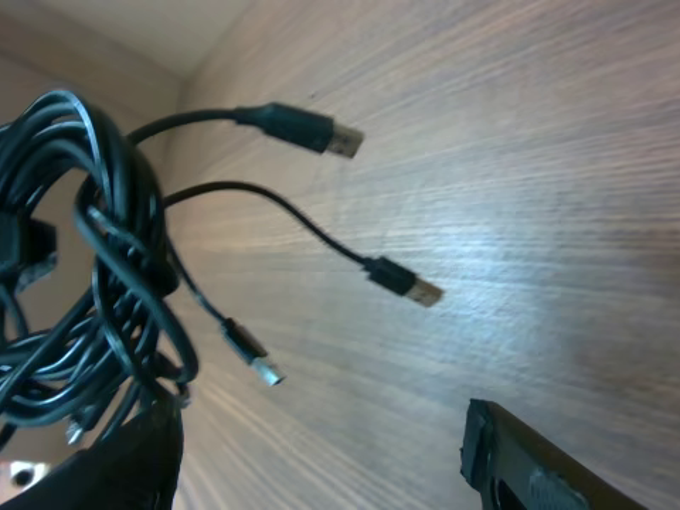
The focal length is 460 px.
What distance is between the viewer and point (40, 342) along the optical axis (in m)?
0.130

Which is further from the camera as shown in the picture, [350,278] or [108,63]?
[108,63]

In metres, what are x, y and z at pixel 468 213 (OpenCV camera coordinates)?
(0.069, -0.022, 0.247)

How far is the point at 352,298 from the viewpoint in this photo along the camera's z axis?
0.308m

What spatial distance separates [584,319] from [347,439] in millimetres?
154

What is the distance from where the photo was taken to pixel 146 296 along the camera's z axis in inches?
4.73

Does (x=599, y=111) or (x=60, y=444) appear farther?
(x=60, y=444)

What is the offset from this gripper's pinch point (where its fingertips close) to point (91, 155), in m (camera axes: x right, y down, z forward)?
(-0.069, -0.063, 0.035)

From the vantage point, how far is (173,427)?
0.293 ft

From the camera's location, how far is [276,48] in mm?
549

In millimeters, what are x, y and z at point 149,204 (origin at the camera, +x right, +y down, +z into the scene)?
(-54, -14, 128)

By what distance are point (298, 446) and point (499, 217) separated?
201 millimetres

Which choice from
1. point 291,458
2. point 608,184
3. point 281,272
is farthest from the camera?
point 281,272

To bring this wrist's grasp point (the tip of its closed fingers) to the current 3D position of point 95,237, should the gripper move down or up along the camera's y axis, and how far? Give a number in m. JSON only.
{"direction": "up", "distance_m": 0.039}

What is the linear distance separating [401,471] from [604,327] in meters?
0.123

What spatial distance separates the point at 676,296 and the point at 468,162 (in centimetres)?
12.5

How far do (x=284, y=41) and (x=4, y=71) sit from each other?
55.2 cm

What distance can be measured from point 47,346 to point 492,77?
0.817 feet

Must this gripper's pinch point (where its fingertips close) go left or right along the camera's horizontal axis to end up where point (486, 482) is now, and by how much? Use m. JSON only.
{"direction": "right", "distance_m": 0.030}

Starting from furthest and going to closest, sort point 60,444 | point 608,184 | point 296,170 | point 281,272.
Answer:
point 60,444
point 296,170
point 281,272
point 608,184

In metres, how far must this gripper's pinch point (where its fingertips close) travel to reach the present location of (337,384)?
0.206

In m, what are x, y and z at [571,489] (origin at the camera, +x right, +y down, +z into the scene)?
(0.031, 0.031, 0.061)

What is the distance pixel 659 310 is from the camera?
16.6cm

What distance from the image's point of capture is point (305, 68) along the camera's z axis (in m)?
0.465

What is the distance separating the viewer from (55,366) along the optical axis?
0.128 meters

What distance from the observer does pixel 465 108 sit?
10.64 inches

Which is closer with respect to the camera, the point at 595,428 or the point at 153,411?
the point at 153,411
